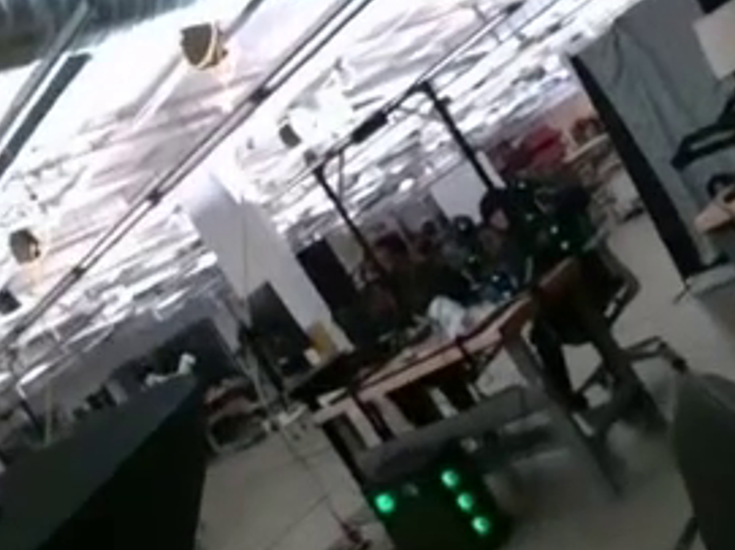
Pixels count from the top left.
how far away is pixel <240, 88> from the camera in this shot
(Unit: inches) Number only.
193.7

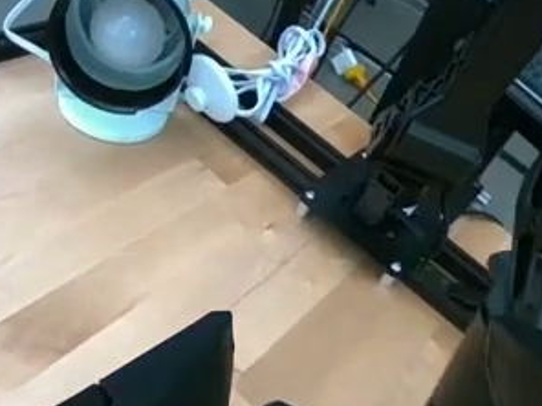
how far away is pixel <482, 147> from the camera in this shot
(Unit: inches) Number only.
18.1

